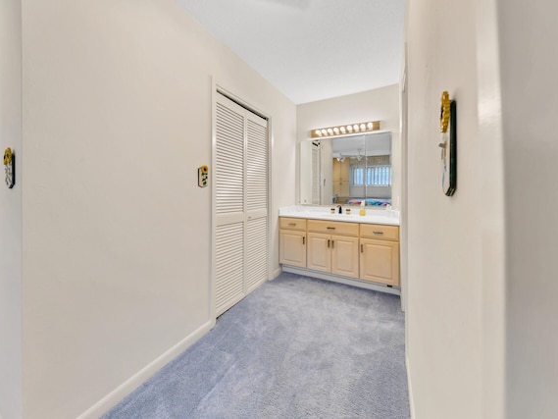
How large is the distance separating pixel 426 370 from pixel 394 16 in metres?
2.22

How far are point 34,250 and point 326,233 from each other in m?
2.49

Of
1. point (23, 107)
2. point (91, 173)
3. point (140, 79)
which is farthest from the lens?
point (140, 79)

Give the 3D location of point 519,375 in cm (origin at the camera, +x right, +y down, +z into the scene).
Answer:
(23, 16, 23)

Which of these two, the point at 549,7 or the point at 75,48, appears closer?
the point at 549,7

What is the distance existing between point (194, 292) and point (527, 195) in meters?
1.93

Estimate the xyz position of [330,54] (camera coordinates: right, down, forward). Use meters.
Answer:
(0.48, -1.44, 2.25)

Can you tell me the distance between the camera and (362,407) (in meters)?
1.29

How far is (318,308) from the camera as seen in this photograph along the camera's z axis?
2.32 metres

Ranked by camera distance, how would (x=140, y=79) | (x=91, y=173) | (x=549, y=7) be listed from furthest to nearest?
(x=140, y=79), (x=91, y=173), (x=549, y=7)

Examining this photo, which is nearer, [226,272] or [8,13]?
[8,13]

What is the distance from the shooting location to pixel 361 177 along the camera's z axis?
324cm

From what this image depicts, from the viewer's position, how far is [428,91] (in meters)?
0.79

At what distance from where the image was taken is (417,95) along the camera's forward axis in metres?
1.07

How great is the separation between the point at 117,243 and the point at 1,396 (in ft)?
2.70

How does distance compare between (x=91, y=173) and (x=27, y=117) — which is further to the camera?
(x=91, y=173)

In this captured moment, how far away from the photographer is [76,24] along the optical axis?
44.3 inches

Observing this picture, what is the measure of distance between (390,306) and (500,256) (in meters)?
2.46

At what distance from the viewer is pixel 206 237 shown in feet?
6.32

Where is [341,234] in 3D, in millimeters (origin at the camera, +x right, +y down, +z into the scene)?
(728, 284, 2826)

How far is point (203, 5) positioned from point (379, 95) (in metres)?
2.19

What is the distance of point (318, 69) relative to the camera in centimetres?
251

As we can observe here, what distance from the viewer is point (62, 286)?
1098 mm
